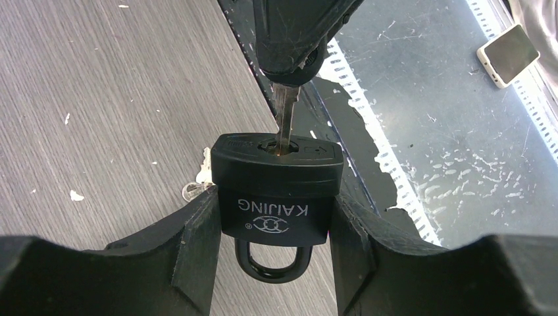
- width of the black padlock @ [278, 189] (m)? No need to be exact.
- About 0.05m.
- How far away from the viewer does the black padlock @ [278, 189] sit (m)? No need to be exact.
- It's roughly 0.12m from the lens.
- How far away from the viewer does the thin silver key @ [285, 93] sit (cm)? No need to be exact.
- Close to 11cm.
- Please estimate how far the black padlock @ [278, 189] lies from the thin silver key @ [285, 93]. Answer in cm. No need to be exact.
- Estimated: 4cm.
